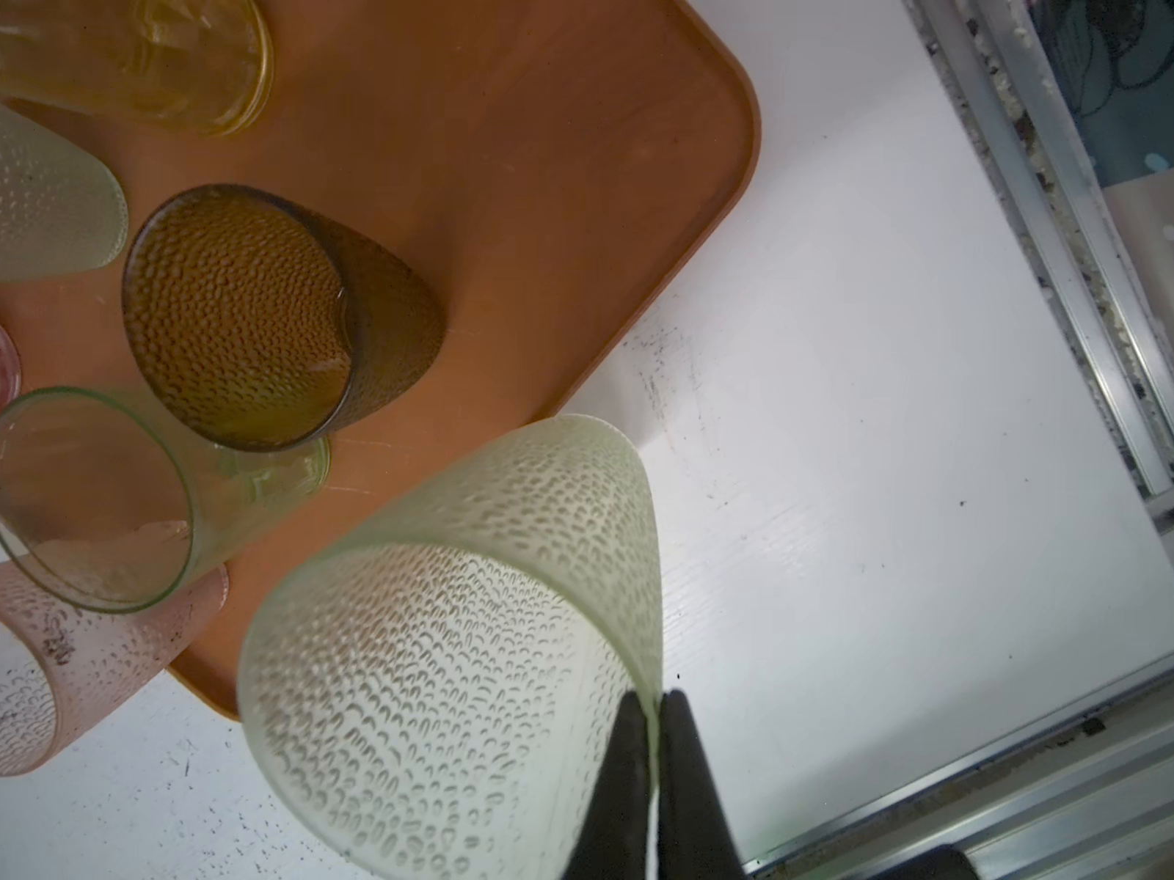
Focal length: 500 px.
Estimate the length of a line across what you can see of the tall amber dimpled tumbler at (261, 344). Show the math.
Physical size ~ 7.3 cm
Endpoints: (214, 440), (325, 217)
Size in pixels = sqrt((325 - 214)**2 + (440 - 217)**2) = 249 px
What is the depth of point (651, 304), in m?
0.218
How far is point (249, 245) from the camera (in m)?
0.167
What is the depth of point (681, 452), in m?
0.231
